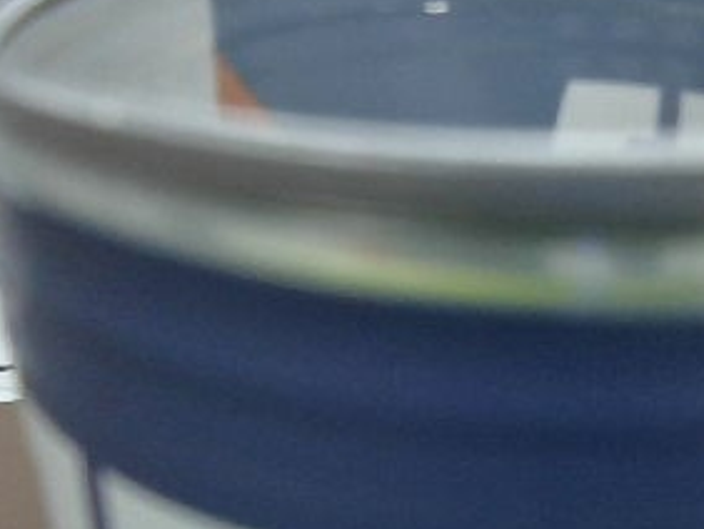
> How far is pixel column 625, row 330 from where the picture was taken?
0.12 m
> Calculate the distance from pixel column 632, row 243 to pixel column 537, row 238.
0.01 m
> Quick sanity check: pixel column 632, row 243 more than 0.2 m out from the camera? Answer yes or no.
no
